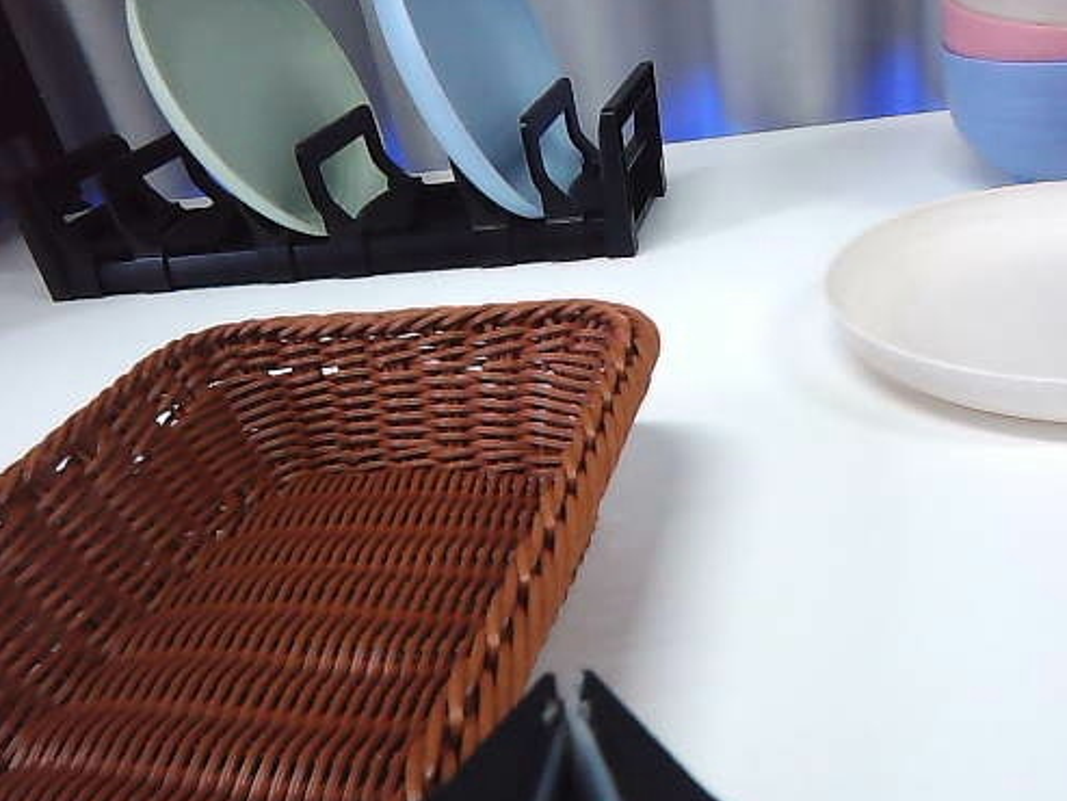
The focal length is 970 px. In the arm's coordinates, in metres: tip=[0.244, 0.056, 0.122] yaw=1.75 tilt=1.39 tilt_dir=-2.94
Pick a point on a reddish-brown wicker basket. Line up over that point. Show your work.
Reddish-brown wicker basket: at (236, 615)
Spot straight below the gripper: below the picture
Offset right in the picture ≈ -0.120 m
Offset up in the picture ≈ 0.156 m
Picture right, in the arm's axes = (cos(yaw), sin(yaw)) = (cos(1.75), sin(1.75)) = (-0.178, 0.984)
Picture up, in the arm's axes = (-sin(yaw), cos(yaw)) = (-0.984, -0.178)
Move = offset right · picture right + offset up · picture up = -0.120 · (-0.178, 0.984) + 0.156 · (-0.984, -0.178) = (-0.132, -0.146) m
New position = tip + move = (0.244, 0.056) + (-0.132, -0.146) = (0.112, -0.090) m
Length of the move = √((-0.132)² + (-0.146)²) = 0.197 m
Lined up already (within 0.02 m)? 0.197 ≥ 0.02, so no
